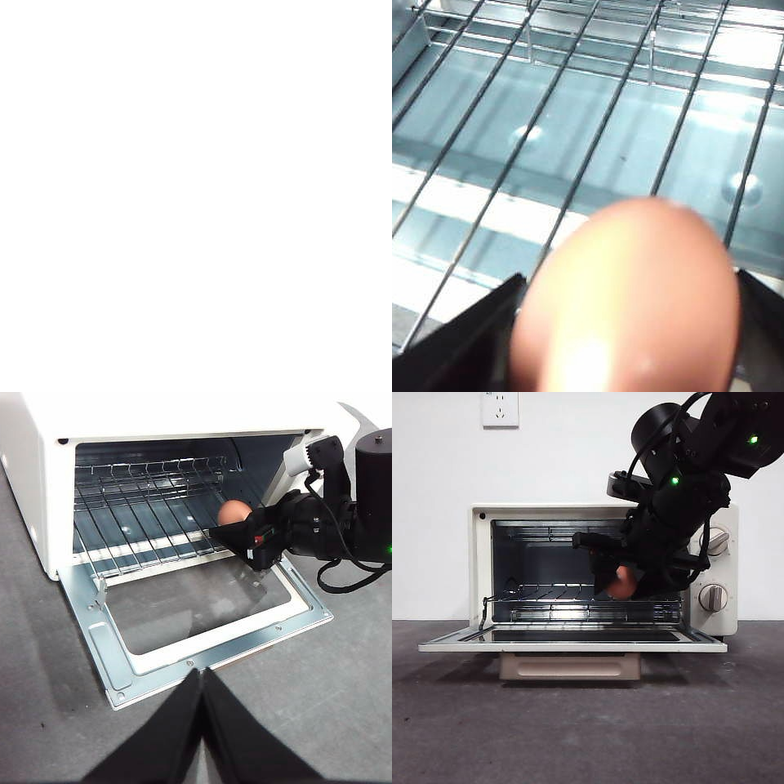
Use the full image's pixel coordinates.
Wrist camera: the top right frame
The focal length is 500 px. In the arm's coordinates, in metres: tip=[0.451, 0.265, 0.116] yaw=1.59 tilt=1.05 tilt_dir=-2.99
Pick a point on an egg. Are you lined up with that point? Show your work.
Egg: pixel (624, 324)
Spot straight below the gripper: (632, 288)
Gap right in the image ≈ 0.004 m
Gap up in the image ≈ -0.019 m
Image right, in the arm's axes = (cos(yaw), sin(yaw)) = (cos(1.59), sin(1.59)) = (-0.019, 1.000)
Image up, in the arm's axes = (-sin(yaw), cos(yaw)) = (-1.000, -0.019)
Move = gap right · image right + gap up · image up = 0.004 · (-0.019, 1.000) + (-0.019) · (-1.000, -0.019) = (0.019, 0.004) m
New position = tip + move = (0.451, 0.265) + (0.019, 0.004) = (0.470, 0.269) m
Distance to move = √(0.019² + 0.004²) = 0.019 m
Lined up (within 0.02 m)? 0.019 < 0.02, so yes
